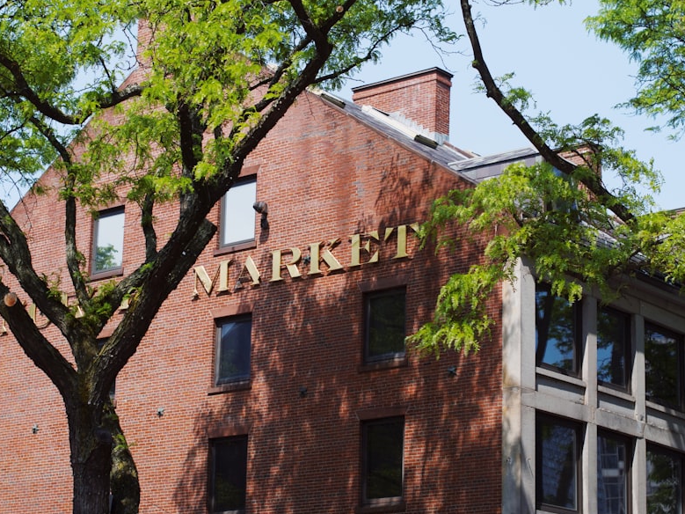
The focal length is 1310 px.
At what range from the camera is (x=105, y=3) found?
18051mm

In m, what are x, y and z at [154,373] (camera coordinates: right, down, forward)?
(-4.05, 2.51, 28.19)

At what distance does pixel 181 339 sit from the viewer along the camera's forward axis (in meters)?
27.9

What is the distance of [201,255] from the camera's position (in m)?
28.1

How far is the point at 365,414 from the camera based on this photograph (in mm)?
24532

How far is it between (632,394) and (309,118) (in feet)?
28.4

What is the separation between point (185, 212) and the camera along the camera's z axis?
1892cm

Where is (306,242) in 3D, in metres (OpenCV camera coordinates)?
(-0.73, -0.29, 26.52)

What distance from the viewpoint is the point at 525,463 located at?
22249 mm

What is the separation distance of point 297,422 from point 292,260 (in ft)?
10.9

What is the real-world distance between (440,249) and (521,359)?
7.82 ft

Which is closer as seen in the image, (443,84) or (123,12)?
(123,12)

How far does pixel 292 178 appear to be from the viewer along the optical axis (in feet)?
89.2

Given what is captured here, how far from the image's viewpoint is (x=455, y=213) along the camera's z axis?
67.5 feet

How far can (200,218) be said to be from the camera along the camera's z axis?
1881cm

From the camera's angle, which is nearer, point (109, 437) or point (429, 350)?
point (109, 437)

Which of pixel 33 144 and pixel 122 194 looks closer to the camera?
pixel 33 144

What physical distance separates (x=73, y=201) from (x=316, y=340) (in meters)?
7.27

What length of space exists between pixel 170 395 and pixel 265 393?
2.62m

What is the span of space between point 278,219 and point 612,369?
291 inches

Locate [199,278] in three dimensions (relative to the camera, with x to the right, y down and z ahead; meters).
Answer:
(-3.06, 0.46, 27.93)

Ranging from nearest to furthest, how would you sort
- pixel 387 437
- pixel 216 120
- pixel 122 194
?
1. pixel 216 120
2. pixel 387 437
3. pixel 122 194

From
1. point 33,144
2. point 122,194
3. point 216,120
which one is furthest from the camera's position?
point 122,194
